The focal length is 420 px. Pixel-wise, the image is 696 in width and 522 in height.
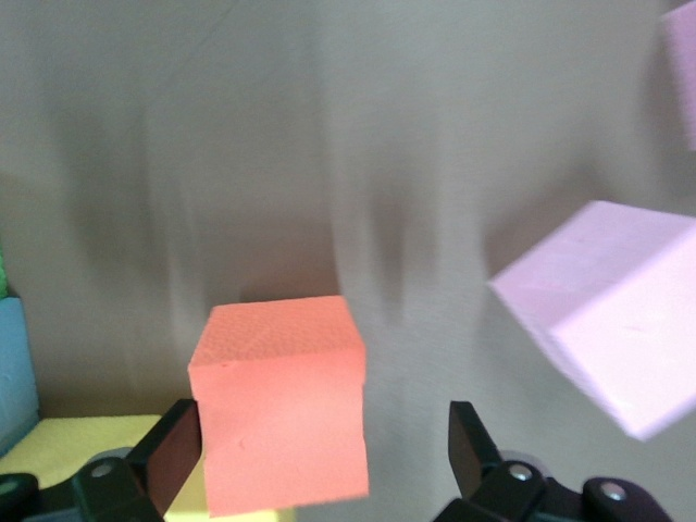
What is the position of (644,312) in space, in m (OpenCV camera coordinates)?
(0.100, 0.016, 0.143)

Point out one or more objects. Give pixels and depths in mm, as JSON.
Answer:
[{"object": "matte orange foam cube", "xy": [281, 400], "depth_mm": 140}]

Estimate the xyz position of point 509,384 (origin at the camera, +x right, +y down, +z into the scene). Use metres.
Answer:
(0.081, 0.061, 0.214)

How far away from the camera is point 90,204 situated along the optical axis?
7.26 inches

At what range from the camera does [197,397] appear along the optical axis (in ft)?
0.45

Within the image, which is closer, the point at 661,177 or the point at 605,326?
the point at 605,326

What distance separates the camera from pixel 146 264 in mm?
192

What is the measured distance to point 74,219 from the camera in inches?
7.31

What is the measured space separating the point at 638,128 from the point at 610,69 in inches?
1.16

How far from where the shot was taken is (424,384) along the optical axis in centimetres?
21.2

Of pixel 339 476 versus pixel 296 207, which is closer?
pixel 339 476

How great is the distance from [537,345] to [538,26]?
0.474 feet

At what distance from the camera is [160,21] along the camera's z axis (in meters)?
0.17

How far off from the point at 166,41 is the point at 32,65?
2.18 inches

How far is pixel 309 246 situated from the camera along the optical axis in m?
0.19

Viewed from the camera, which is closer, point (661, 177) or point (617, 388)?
point (617, 388)

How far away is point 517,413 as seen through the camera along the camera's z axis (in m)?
0.22

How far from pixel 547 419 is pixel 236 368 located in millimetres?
171
